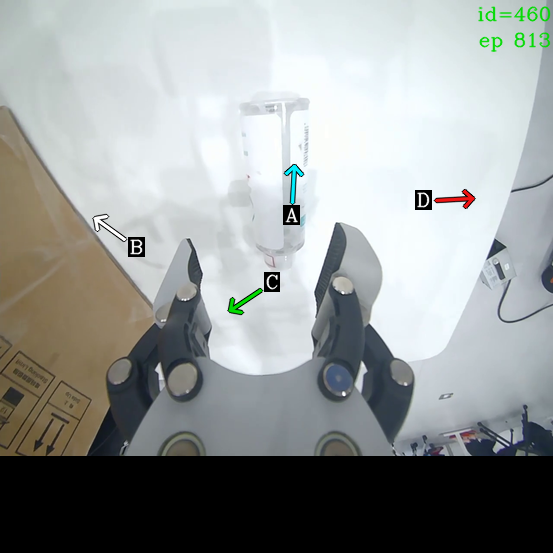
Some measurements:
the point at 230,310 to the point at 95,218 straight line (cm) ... 16.8
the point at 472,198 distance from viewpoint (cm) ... 16.3
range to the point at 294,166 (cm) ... 12.2
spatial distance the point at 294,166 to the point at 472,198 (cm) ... 16.1
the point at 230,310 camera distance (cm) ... 24.9
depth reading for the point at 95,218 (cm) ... 18.8
